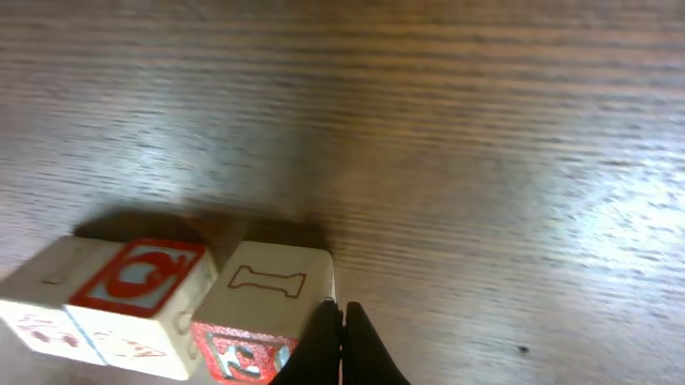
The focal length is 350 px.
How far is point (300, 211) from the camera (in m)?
0.099
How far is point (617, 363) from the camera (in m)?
0.104
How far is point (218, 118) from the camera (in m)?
0.088
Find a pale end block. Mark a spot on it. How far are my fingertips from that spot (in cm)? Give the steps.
Where the fingertips would meet: pixel (338, 318), depth: about 9.5 cm
Pale end block: pixel (39, 288), depth: about 10.6 cm
Ahead = object depth - fingertip depth = 10.6 - 9.5 = 1.1 cm
Right of the fingertips: about -9.3 cm
Down from the fingertips: about -0.5 cm
Straight-line distance = sqrt(ahead^2 + right^2 + down^2) = sqrt(1.1^2 + (-9.3)^2 + (-0.5)^2) = 9.4 cm
